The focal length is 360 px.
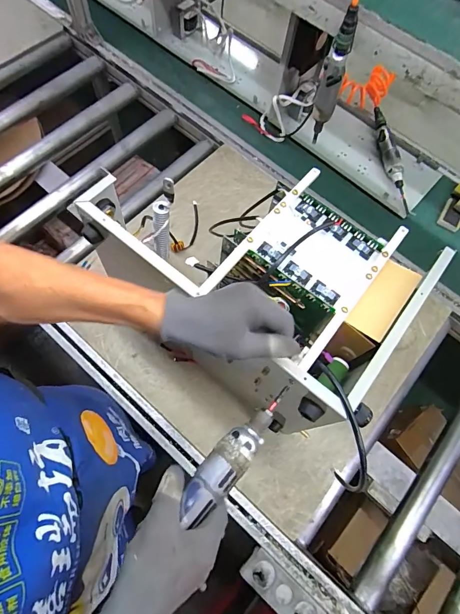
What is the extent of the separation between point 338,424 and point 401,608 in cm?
73.3

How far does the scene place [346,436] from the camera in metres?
0.713

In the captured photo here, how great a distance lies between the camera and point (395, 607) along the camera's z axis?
101.9 cm

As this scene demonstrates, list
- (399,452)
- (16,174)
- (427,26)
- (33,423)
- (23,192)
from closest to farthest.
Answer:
(33,423)
(427,26)
(16,174)
(399,452)
(23,192)

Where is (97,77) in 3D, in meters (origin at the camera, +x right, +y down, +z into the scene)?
(-0.399, -0.691, 1.101)

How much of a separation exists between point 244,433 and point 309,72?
875 millimetres

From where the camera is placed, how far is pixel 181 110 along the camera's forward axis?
1013 millimetres

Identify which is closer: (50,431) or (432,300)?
(50,431)

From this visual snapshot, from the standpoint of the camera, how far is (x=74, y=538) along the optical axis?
1.110 ft

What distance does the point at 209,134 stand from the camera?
3.299ft

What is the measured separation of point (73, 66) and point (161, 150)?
38.2cm

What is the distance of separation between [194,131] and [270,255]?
2.249 feet

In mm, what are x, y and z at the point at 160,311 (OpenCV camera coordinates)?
(-71, 4, 375)

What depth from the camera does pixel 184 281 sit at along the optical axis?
1.572 feet

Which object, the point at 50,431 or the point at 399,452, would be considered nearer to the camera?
the point at 50,431

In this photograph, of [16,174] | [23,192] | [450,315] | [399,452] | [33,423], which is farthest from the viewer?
[23,192]

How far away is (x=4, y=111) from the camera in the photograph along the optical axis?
0.965 meters

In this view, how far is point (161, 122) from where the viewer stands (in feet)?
3.384

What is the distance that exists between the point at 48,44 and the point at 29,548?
1.345 meters

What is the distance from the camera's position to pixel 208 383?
737 mm

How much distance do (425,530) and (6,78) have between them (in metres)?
1.646

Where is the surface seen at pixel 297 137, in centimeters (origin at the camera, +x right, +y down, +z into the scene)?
(17.4, -43.8, 94.7)

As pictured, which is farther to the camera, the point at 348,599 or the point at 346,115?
the point at 346,115
